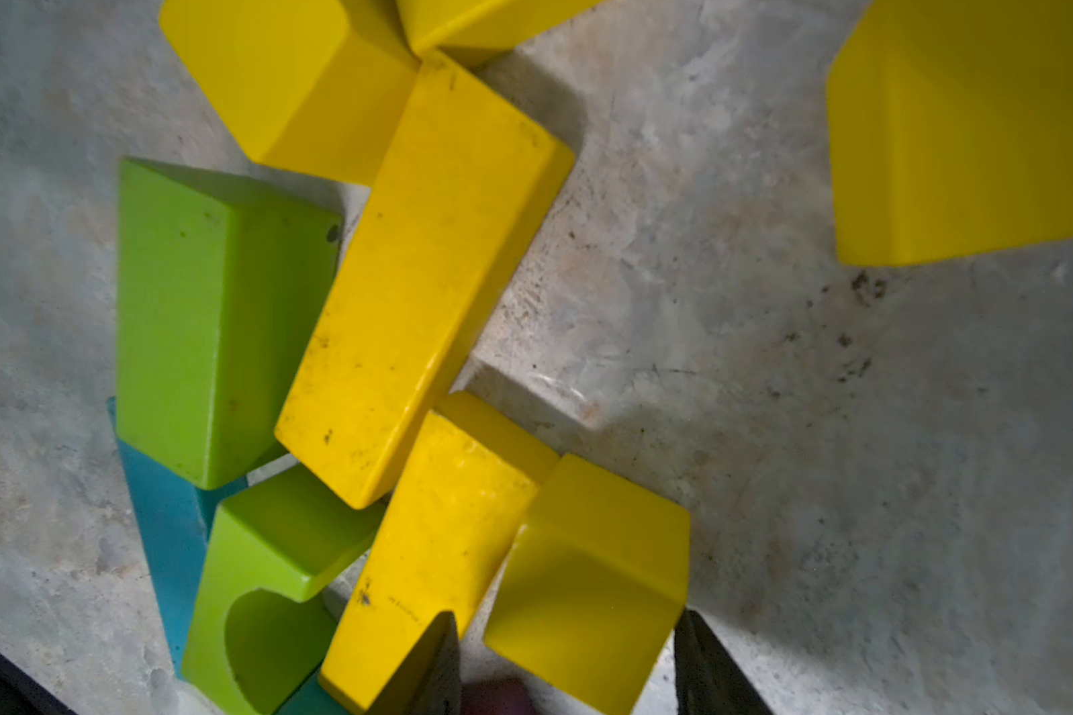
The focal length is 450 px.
The true width of the yellow cube at column 587, row 580 is thirty millimetres.
Relative to the camera, the yellow cube at column 587, row 580 sits at a depth of seventy-nine millimetres.
